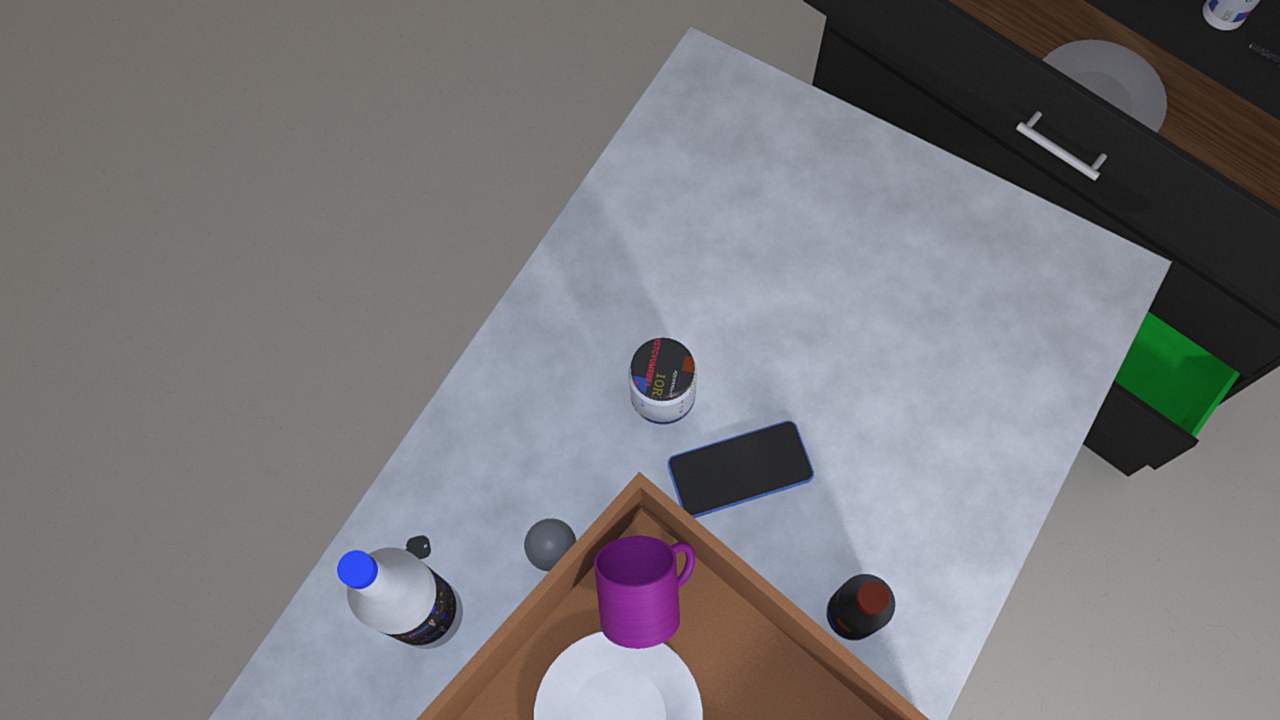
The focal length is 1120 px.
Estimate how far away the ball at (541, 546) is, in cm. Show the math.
True span: about 5.4 cm
Edges: (529, 560), (564, 522)
Span in pixels = sqrt((564 - 529)^2 + (560 - 522)^2) = 52 px
Depth = focal length * true span / span in pixels = 1120 * 5.4 / 52 = 116.3 cm
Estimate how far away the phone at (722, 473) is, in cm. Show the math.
True span: about 15.2 cm
Edges: (675, 489), (804, 448)
Span in pixels = sqrt((804 - 675)^2 + (489 - 448)^2) = 135 px
Depth = focal length * true span / span in pixels = 1120 * 15.2 / 135 = 126.1 cm
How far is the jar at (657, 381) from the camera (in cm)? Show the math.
True span: about 7.1 cm
Edges: (629, 381), (696, 381)
Span in pixels = 696 - 629 = 67 px
Depth = focal length * true span / span in pixels = 1120 * 7.1 / 67 = 118.7 cm
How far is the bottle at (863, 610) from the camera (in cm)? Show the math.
True span: about 5.5 cm
Edges: (840, 587), (881, 628)
Span in pixels = sqrt((881 - 840)^2 + (628 - 587)^2) = 58 px
Depth = focal length * true span / span in pixels = 1120 * 5.5 / 58 = 106.2 cm
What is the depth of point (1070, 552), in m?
1.986
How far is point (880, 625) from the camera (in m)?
1.104
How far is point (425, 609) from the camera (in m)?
1.043
